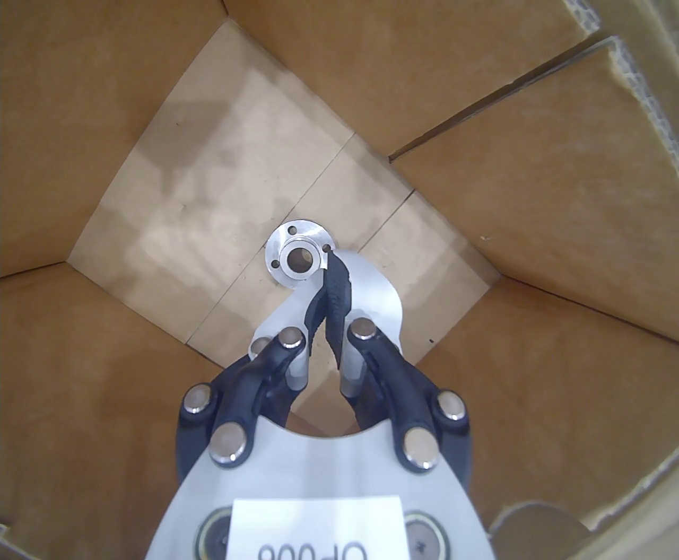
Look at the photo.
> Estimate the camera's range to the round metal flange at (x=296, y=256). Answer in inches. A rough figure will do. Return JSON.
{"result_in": 8}
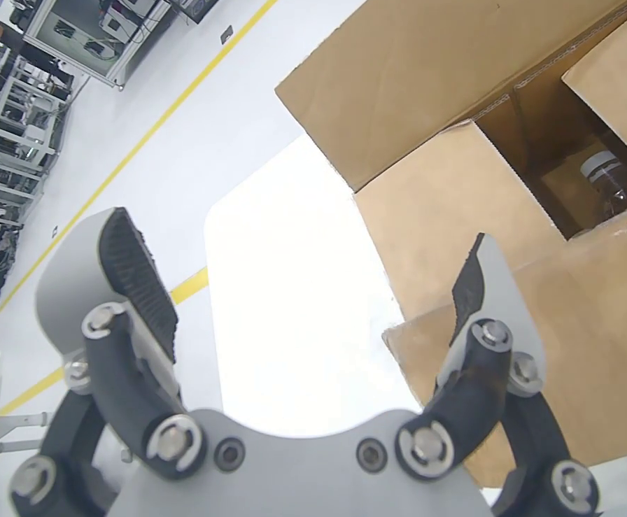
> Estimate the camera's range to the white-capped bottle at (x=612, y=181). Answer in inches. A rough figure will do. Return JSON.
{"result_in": 12}
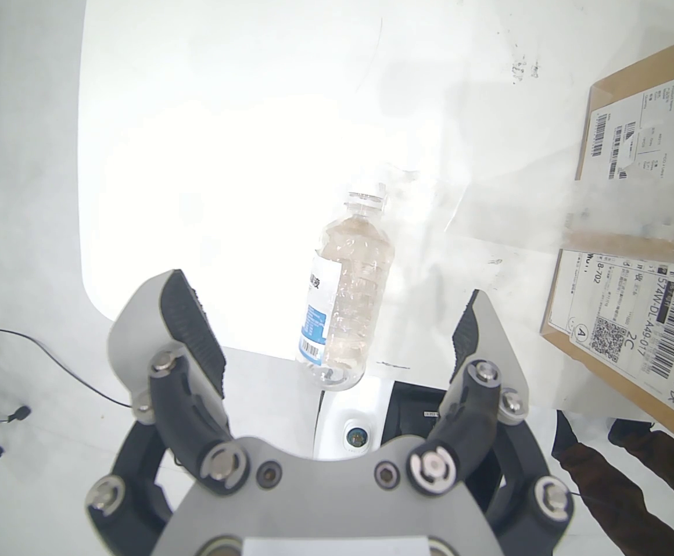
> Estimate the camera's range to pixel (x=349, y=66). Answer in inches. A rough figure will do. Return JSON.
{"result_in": 9}
